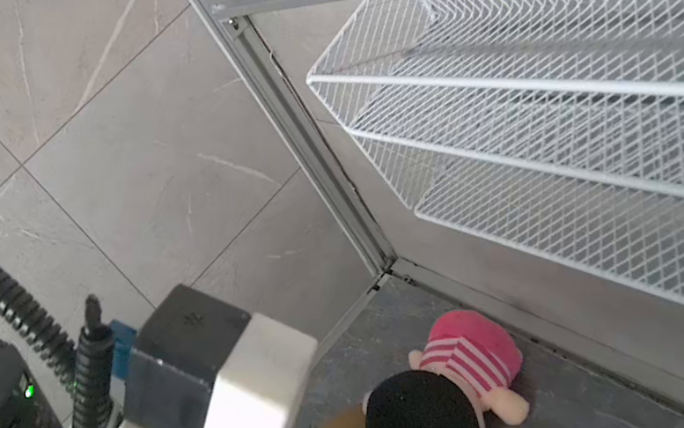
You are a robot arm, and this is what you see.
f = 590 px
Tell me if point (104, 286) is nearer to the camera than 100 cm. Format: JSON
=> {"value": true}
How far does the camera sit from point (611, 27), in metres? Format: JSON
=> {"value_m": 0.317}
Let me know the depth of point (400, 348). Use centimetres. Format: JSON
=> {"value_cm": 74.1}
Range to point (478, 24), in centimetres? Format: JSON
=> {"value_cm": 37.9}
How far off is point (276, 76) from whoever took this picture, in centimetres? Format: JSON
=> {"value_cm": 72.6}
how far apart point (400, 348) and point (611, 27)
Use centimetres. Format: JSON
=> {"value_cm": 49.0}
